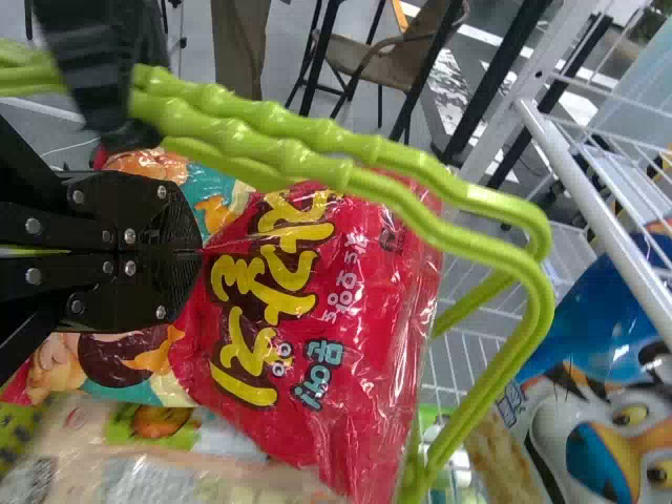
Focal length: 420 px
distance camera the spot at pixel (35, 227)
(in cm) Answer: 9.6 centimetres.
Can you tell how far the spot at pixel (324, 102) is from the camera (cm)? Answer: 232.3 centimetres.
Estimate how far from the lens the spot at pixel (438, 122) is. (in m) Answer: 2.676 metres.
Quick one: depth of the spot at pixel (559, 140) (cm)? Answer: 26.6 centimetres.
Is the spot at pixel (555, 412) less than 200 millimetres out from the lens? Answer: Nope.
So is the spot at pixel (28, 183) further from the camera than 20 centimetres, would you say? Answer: Nope.
